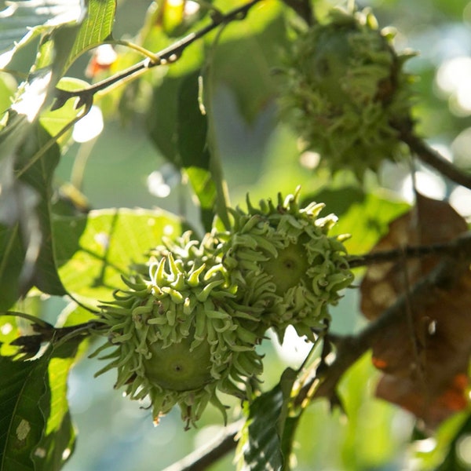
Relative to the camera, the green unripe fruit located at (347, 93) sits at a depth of 9.1 inches.
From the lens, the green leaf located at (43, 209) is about 8.3 inches away.
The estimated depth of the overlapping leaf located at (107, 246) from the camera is 9.2 inches.
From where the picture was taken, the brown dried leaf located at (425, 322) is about 9.5 inches away.
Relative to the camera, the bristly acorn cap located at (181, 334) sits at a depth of 7.6 inches.
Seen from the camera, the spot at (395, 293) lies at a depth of 9.7 inches.
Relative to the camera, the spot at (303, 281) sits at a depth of 7.8 inches.
